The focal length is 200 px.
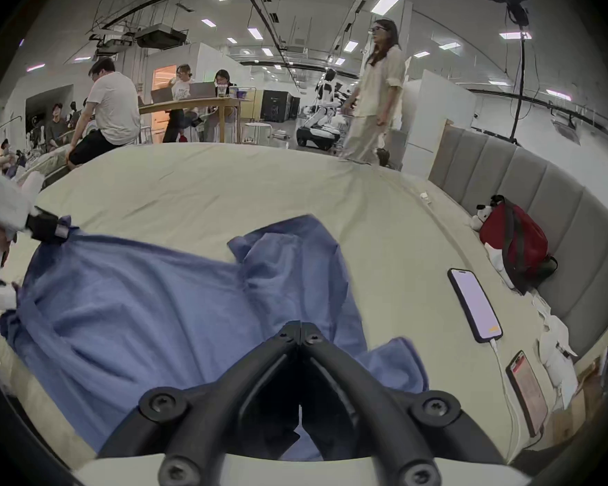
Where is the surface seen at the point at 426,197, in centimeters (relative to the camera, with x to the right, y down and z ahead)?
(44.5, -16.3, 61.3)

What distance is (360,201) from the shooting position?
49.0cm

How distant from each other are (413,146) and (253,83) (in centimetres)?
654.7

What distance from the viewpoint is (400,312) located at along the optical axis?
0.236 m

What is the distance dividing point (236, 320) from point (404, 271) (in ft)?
0.874

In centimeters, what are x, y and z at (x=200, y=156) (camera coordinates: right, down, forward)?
(-40.1, -33.2, 64.5)

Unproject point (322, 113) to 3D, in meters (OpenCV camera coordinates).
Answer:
(0.328, -2.321, 3.016)

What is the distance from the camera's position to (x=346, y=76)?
5.373 metres

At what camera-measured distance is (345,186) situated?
565 millimetres

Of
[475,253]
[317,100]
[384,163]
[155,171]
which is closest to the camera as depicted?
[475,253]

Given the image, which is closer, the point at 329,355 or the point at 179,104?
the point at 329,355

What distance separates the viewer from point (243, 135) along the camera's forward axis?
248.4 centimetres

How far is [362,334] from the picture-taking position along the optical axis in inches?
7.52

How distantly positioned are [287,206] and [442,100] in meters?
3.123

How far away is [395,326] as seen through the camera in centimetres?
21.8

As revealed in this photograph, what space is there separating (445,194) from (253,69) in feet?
26.579

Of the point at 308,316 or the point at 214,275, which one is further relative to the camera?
the point at 214,275

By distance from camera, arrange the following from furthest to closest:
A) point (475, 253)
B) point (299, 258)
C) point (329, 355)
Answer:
point (475, 253) > point (299, 258) > point (329, 355)

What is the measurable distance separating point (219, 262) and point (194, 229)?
0.110 m

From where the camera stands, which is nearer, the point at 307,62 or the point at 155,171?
the point at 155,171

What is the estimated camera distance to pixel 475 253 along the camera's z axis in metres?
0.385

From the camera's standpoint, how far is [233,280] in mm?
229

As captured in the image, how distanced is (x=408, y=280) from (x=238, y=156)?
0.694 metres
